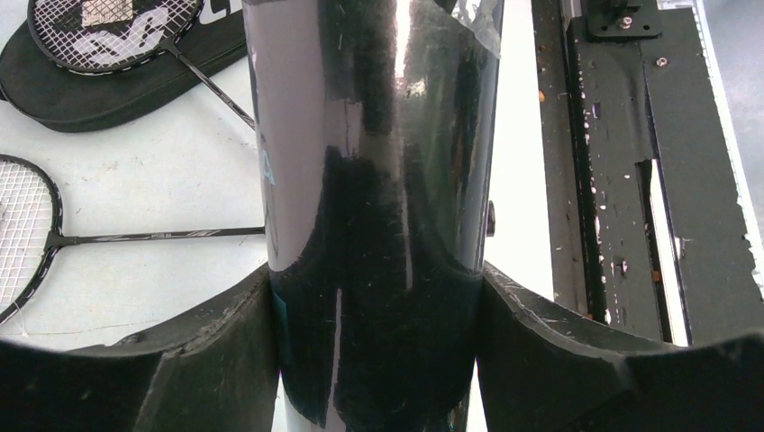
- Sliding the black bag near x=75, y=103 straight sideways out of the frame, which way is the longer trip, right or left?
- right
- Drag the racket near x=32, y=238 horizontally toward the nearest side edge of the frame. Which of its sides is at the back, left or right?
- right
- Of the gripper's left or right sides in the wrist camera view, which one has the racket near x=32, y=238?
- left
